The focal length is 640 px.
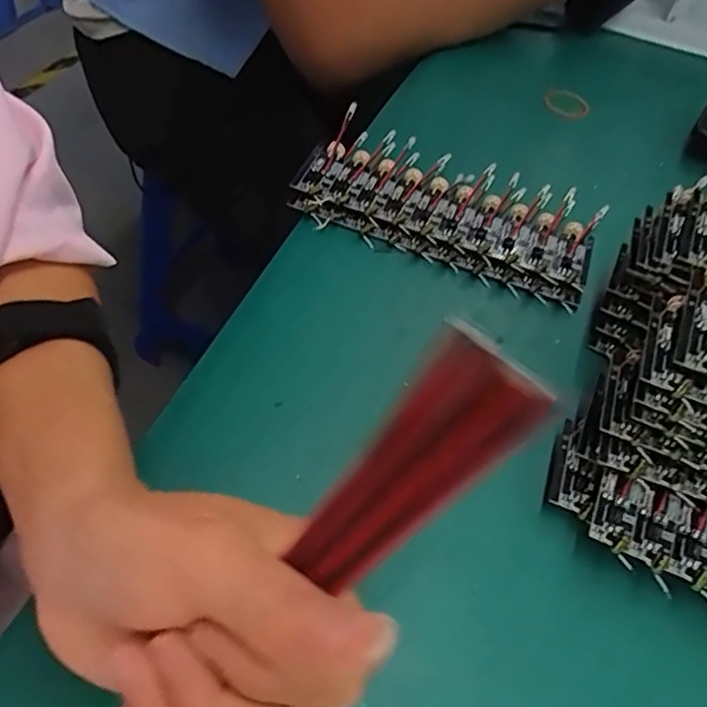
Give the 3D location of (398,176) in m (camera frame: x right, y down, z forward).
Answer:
(0.026, -0.100, 0.362)

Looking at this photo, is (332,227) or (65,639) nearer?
(65,639)

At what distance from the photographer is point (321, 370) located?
320mm

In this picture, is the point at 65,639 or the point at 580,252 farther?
the point at 580,252

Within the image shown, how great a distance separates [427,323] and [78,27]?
0.610 meters

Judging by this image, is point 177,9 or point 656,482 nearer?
point 656,482

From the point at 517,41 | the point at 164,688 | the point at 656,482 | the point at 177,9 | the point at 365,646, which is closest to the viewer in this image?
the point at 365,646

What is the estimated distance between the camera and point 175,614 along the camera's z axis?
146 mm

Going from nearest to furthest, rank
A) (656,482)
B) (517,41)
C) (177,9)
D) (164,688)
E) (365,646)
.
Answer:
1. (365,646)
2. (164,688)
3. (656,482)
4. (517,41)
5. (177,9)

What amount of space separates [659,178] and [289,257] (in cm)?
28.7

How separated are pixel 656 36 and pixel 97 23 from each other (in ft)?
1.819

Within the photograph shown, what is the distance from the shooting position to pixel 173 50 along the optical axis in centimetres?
65.6

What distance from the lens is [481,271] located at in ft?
1.101

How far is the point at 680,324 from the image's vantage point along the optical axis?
24.7 cm

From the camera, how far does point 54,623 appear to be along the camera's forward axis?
0.168m

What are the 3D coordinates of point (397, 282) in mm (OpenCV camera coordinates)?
(23, -38, 341)

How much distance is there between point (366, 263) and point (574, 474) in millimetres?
152

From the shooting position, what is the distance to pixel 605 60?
52.3 cm

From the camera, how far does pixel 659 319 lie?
0.248m

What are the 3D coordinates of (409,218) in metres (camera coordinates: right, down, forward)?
(0.030, -0.071, 0.340)

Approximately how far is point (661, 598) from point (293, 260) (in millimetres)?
227

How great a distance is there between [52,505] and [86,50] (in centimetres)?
72.0

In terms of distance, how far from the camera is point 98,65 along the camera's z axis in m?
0.745
